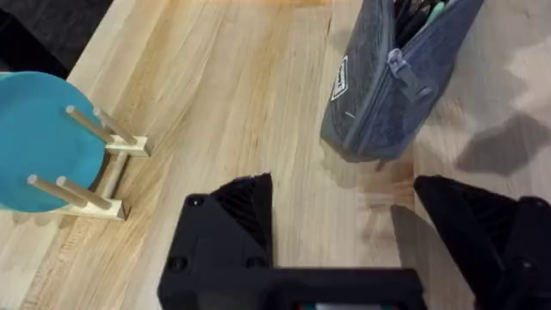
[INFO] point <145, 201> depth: 11.7 in
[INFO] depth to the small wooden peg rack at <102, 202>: 10.6 in
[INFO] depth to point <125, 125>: 13.5 in
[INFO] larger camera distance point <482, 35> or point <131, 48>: Point <131, 48>
